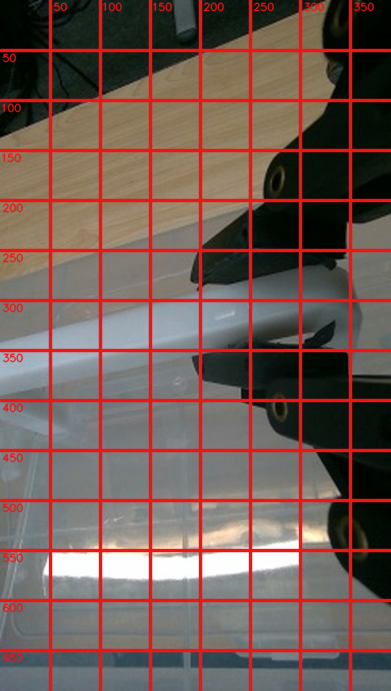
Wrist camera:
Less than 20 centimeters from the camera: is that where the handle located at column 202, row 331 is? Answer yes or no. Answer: yes
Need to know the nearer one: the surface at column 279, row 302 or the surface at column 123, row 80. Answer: the surface at column 279, row 302
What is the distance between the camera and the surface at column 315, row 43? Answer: ~36.5 centimeters
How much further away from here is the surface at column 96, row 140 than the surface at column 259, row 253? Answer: ~34.6 centimeters
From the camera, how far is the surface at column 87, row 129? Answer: ~42.8 centimeters
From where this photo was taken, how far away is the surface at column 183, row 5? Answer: ~118.4 centimeters
